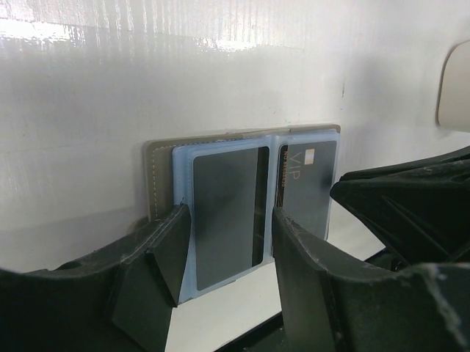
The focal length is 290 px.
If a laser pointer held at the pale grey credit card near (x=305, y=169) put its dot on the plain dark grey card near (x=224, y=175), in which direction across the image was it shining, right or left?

Left

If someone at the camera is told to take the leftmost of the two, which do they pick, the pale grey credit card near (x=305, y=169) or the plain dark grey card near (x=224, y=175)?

The plain dark grey card

